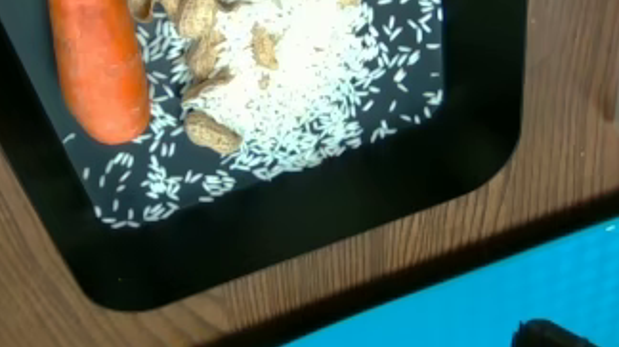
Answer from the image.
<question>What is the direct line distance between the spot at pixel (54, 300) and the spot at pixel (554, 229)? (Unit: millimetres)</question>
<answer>283 mm</answer>
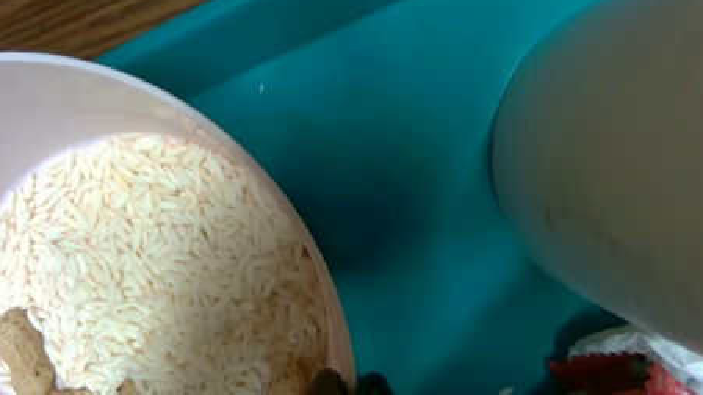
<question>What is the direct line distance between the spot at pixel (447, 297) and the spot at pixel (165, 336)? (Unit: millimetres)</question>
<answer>73 mm</answer>
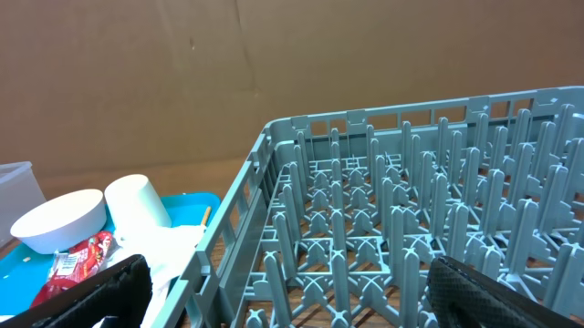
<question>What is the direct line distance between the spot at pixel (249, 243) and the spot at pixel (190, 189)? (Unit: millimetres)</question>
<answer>280 mm</answer>
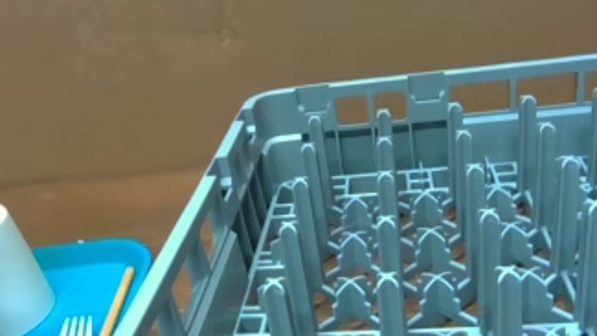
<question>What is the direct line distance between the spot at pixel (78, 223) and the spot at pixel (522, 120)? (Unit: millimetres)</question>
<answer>412 mm</answer>
